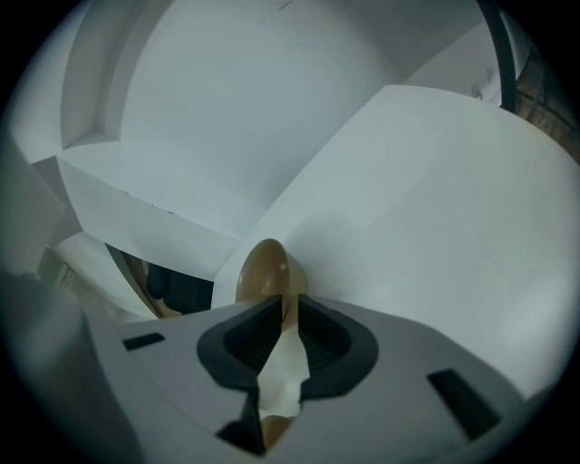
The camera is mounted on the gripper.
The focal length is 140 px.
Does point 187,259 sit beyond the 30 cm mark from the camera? Yes
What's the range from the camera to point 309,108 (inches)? 8.5
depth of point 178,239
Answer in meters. 0.369
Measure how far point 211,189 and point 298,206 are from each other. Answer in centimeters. 24.5
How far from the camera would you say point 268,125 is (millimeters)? 237
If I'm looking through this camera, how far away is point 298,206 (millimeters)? 237
